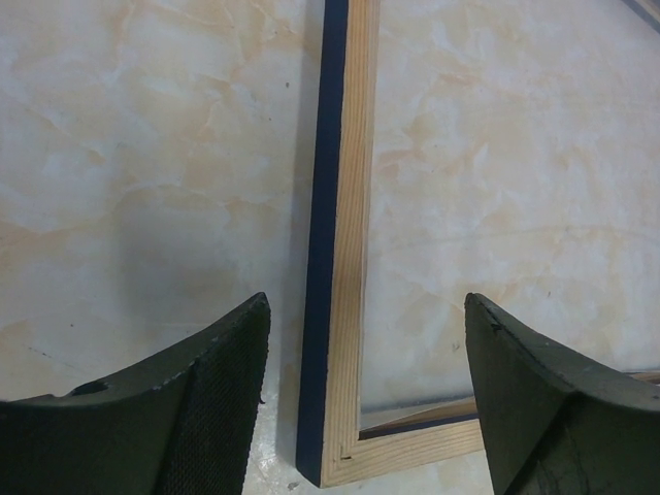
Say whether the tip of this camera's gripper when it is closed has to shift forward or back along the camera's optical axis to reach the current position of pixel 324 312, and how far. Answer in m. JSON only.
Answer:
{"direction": "forward", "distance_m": 0.020}

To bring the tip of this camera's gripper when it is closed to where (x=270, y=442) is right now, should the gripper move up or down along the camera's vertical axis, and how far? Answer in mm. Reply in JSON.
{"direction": "down", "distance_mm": 54}

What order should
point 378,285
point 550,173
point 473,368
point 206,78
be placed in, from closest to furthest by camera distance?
point 473,368 < point 206,78 < point 378,285 < point 550,173

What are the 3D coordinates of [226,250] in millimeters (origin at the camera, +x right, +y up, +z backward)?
(-37, -1, -164)

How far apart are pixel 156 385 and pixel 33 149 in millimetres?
97

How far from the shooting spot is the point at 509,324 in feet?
0.36

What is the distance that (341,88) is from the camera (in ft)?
0.58

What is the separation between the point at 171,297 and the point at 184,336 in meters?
0.01

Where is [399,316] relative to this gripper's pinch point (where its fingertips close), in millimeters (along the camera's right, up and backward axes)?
(19, -12, -55)

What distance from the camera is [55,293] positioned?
5.42 inches

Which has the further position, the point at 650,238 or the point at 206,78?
the point at 650,238

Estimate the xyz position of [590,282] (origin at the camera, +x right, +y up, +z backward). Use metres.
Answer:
(0.179, -0.024, -0.291)

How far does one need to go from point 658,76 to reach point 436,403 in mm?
366

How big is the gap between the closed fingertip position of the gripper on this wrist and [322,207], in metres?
0.05

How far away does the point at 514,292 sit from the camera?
24.7 cm

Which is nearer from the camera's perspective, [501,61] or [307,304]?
[307,304]

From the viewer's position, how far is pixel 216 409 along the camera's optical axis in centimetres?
9.7

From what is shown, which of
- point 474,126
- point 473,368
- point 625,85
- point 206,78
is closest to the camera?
point 473,368

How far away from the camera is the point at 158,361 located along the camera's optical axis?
0.09 meters

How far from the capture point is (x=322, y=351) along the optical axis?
166mm

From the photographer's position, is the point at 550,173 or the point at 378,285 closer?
the point at 378,285

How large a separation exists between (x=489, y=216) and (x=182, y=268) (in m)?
0.16

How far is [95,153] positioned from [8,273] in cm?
4.3

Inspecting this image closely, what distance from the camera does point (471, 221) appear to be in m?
0.23

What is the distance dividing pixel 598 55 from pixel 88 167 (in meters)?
0.34

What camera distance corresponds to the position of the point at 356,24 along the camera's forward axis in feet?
0.60

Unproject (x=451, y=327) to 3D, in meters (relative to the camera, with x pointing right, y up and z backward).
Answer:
(0.061, -0.040, -0.220)
